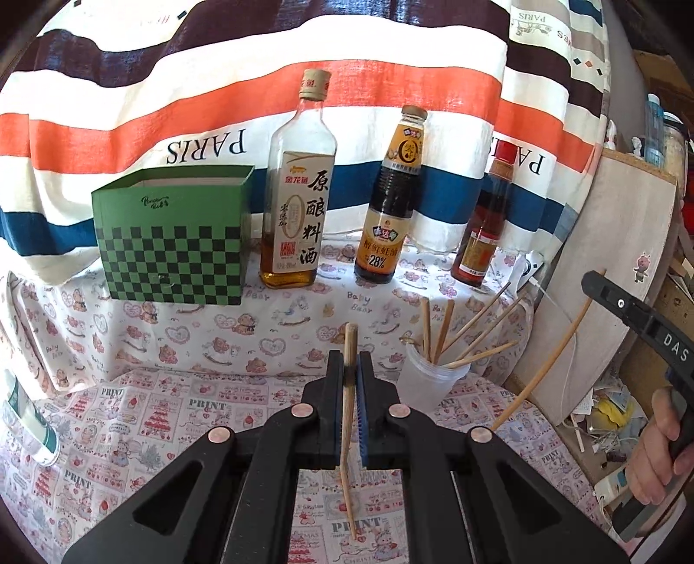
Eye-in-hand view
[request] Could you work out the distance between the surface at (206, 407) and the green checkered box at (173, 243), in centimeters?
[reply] 21.8 centimeters.
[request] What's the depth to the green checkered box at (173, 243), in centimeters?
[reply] 21.6 centimeters.
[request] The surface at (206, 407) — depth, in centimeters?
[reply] 29.6 centimeters.
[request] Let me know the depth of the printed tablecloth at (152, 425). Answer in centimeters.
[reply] 24.2 centimeters.
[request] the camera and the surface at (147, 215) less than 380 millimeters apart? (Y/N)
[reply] Y.
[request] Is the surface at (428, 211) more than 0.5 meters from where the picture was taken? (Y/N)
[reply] N.
